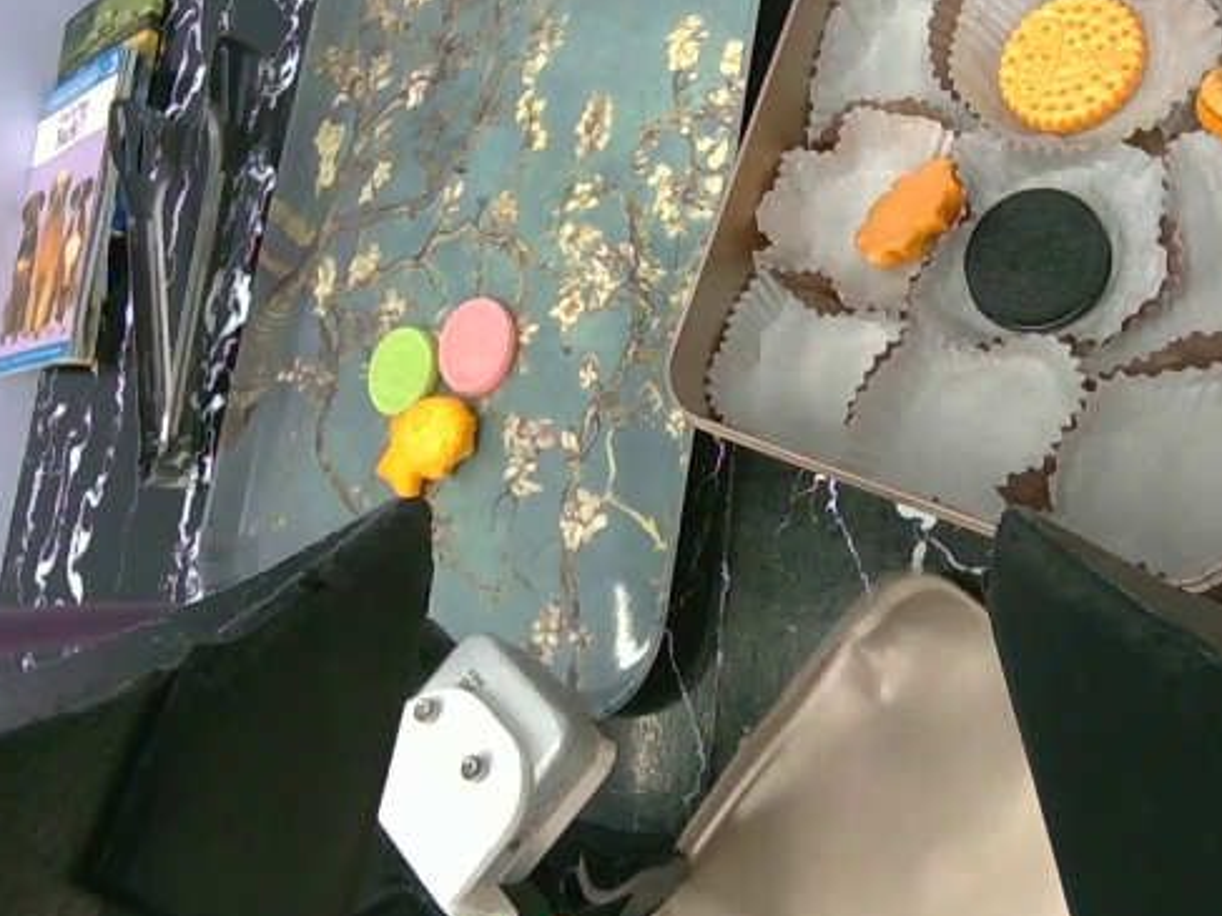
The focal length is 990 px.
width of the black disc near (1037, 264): 4.5 centimeters.
